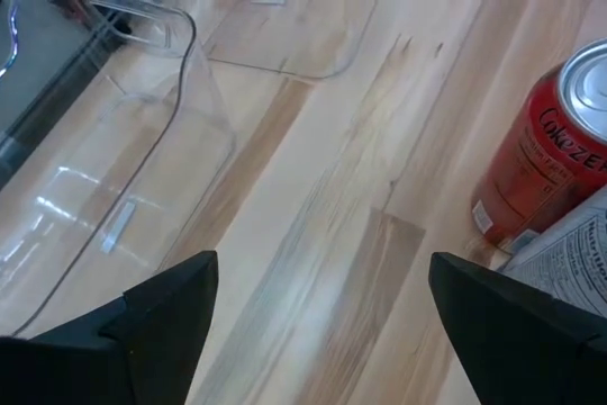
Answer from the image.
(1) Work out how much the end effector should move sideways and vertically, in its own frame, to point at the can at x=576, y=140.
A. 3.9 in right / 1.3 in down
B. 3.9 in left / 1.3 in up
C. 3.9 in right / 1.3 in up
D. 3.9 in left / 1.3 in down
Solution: C
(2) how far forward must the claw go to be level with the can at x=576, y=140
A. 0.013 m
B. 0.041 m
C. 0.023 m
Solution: B
